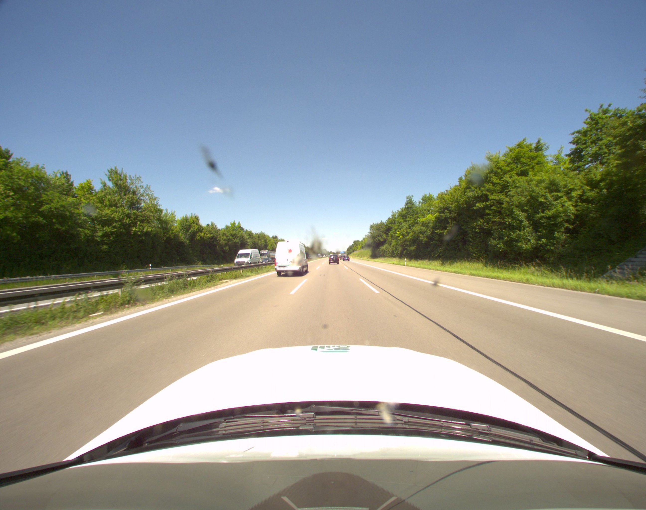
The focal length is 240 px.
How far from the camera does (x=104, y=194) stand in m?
32.6

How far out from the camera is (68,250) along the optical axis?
2753cm

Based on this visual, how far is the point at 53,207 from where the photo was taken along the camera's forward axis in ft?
75.7

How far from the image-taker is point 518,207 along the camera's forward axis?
16630mm

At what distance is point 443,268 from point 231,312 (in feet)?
69.5

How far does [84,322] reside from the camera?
593 centimetres

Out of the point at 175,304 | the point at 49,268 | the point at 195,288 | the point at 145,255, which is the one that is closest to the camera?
the point at 175,304

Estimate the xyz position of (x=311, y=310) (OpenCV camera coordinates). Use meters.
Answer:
(-0.44, 1.56, 6.69)

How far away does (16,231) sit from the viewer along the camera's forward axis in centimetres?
2218

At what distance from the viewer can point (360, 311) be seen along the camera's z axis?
6.48m

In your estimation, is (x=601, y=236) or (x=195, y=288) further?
(x=601, y=236)

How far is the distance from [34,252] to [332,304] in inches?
1350

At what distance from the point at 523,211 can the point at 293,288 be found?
1665 centimetres

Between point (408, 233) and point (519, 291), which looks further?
point (408, 233)

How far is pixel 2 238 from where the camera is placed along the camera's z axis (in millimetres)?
22956

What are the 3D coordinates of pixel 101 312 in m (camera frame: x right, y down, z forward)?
(-6.42, 1.64, 6.87)

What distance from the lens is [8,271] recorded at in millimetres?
22251

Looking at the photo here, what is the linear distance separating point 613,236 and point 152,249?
51.5 metres

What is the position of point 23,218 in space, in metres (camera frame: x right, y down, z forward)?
(-27.28, -3.08, 21.66)

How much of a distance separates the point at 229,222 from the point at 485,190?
2860 inches

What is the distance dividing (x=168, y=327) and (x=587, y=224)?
66.5 feet

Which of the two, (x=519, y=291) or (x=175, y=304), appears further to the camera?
(x=519, y=291)

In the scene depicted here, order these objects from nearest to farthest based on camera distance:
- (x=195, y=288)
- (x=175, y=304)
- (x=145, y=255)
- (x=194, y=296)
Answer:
(x=175, y=304) < (x=194, y=296) < (x=195, y=288) < (x=145, y=255)
